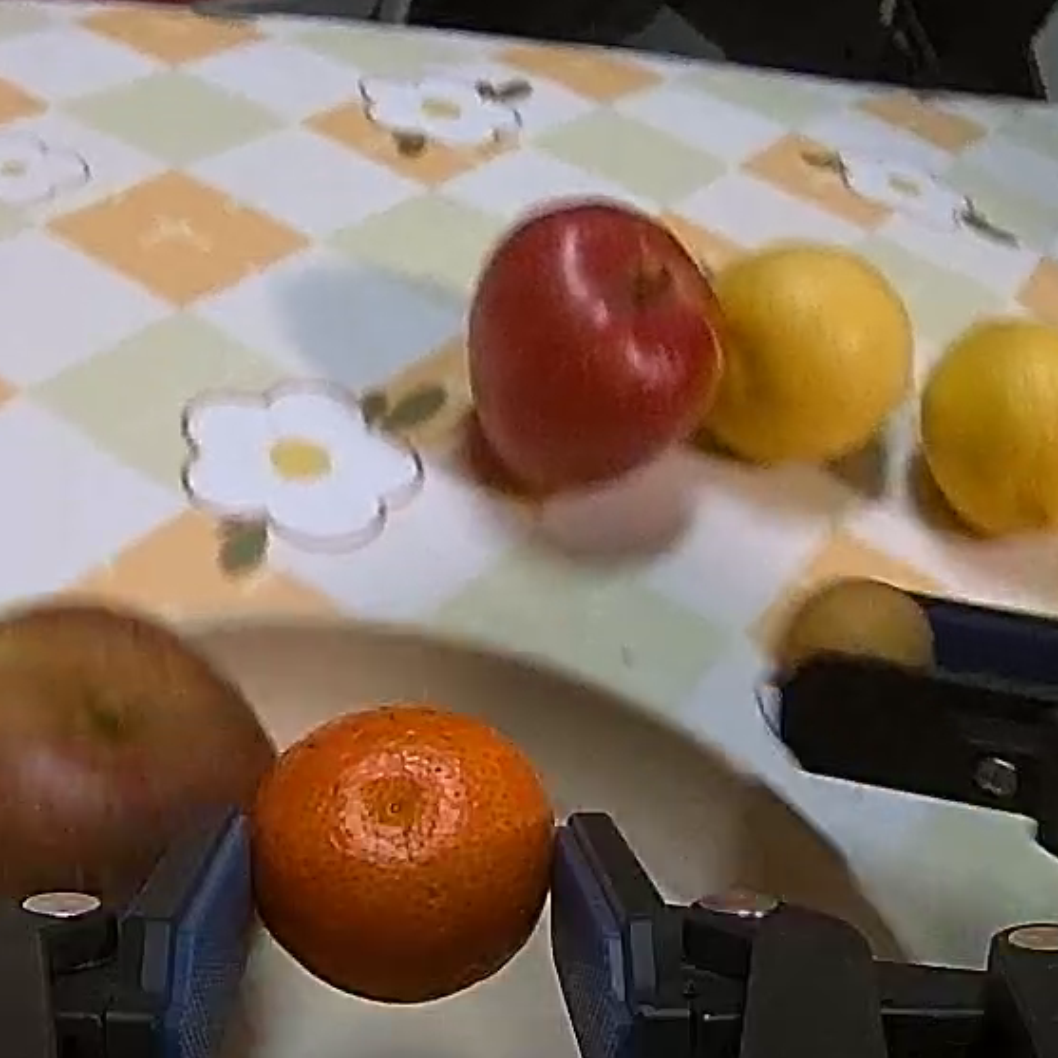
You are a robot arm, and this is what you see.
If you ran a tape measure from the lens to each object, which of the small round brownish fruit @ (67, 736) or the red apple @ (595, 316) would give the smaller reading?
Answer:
the small round brownish fruit
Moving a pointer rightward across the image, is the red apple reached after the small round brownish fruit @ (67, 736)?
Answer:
yes
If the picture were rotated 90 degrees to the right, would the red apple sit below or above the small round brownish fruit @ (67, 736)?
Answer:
below
